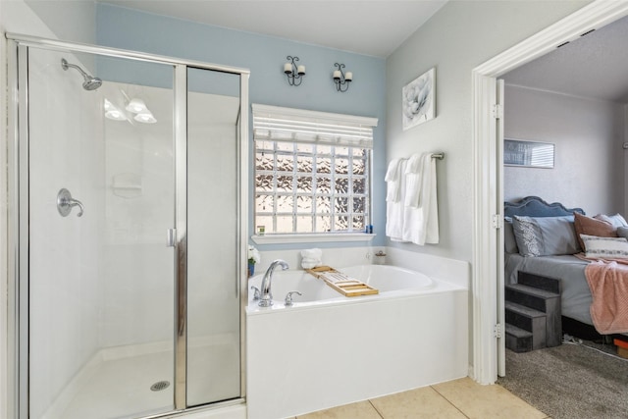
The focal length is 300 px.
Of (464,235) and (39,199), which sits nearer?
(39,199)

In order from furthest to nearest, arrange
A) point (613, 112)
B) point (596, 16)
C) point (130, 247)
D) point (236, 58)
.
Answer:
1. point (613, 112)
2. point (236, 58)
3. point (130, 247)
4. point (596, 16)

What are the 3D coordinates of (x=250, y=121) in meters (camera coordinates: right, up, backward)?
(-0.57, 0.80, -2.71)

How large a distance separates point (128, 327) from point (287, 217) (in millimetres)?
1523

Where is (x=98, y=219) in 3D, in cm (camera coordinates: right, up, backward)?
(-132, -6, -183)

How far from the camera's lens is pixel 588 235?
309 centimetres

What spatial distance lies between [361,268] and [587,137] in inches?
146

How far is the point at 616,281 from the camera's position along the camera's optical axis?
2.23 m

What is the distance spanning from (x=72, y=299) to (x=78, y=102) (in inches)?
45.3

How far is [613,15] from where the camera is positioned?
132 centimetres

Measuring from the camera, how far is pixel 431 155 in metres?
2.32

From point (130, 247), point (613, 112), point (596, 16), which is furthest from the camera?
point (613, 112)

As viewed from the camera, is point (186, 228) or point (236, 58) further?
point (236, 58)

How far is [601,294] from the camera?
2.27 meters

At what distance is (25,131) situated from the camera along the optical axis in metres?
1.40

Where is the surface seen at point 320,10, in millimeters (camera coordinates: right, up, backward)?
(50, 1571, -2352)

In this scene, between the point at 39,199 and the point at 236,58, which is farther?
the point at 236,58

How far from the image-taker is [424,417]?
1638mm

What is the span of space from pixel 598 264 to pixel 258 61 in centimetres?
333

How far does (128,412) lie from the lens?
1547 mm

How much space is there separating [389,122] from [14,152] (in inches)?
110

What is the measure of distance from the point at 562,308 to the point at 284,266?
7.98 ft

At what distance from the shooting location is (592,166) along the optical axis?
13.1 ft
